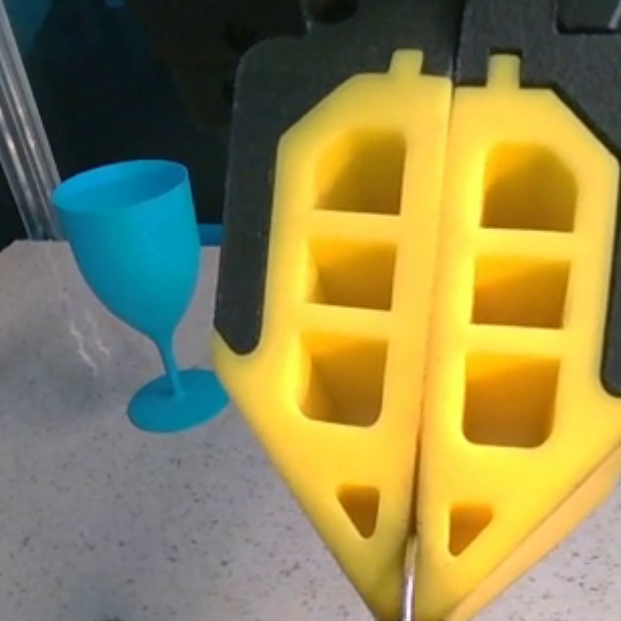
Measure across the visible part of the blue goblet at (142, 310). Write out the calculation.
Actual size ~ 18.2 cm
Edges: (116, 165), (165, 431)
Size in pixels = sqrt((165 - 116)**2 + (431 - 165)**2) = 270 px
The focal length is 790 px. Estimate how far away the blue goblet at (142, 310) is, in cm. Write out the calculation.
Depth = focal length * actual size / size in pixels = 790 * 18.2 / 270 = 53.3 cm
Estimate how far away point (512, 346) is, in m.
0.086
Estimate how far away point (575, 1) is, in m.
0.089
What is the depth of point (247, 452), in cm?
52.3
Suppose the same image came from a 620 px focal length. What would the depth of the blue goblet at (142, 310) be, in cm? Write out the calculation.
Depth = focal length * actual size / size in pixels = 620 * 18.2 / 270 = 41.8 cm
